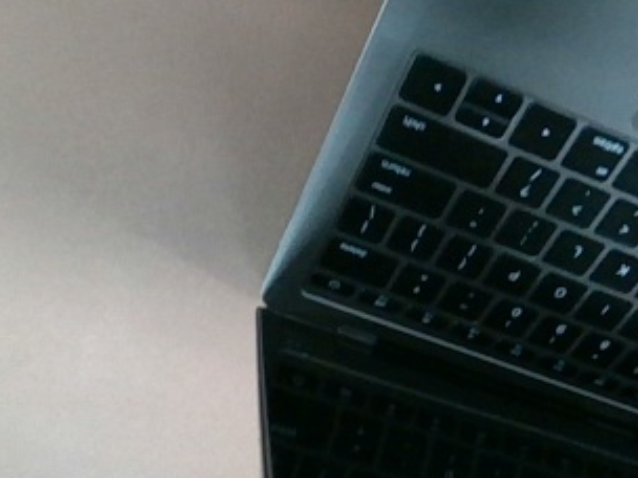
Work out how far the spot at pixel x=38, y=317 is from the camera's viewpoint. Answer in m. Round it.
About 0.33 m

Work out how far the spot at pixel x=19, y=443 is from the camera's viewpoint. Answer in m. Round it.
About 0.38 m

Work out how far the spot at pixel x=601, y=248 is from the camera's viewpoint. Answer in m. Round it.
About 0.28 m

Work out how far the spot at pixel x=311, y=240 is from the camera's viewpoint. Answer in m. Round it.
About 0.29 m

Work out how far the spot at pixel x=485, y=321 is from the camera's viewpoint. Answer in m. Round it.
About 0.30 m

